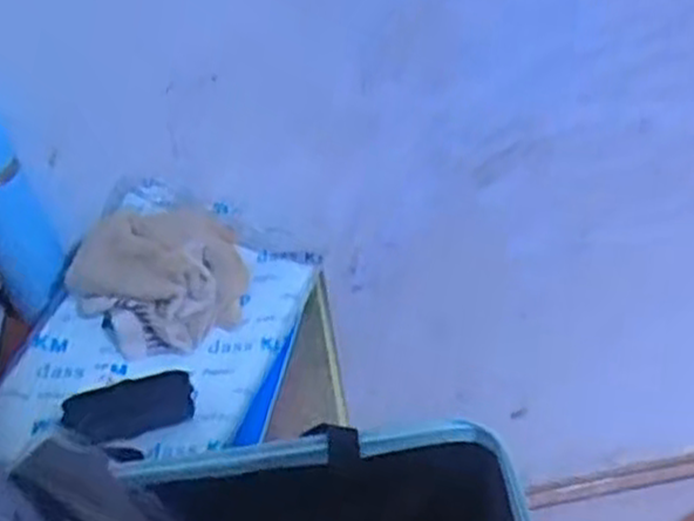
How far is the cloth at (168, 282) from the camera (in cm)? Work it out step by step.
Opposite edges: (63, 282), (249, 282)
Physical span across the view ≈ 18.3 cm
Span in the image = 249 − 63 = 186 px
Focal length ≈ 850 px
Distance = focal length × physical span / span in the image = 850 × 18.3 / 186 = 83.6 cm
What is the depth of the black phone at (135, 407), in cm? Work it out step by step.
Opposite edges: (61, 425), (193, 386)
Physical span across the view ≈ 12.4 cm
Span in the image = √((193 − 61)² + (425 − 386)²) = 138 px
Distance = focal length × physical span / span in the image = 850 × 12.4 / 138 = 76.4 cm
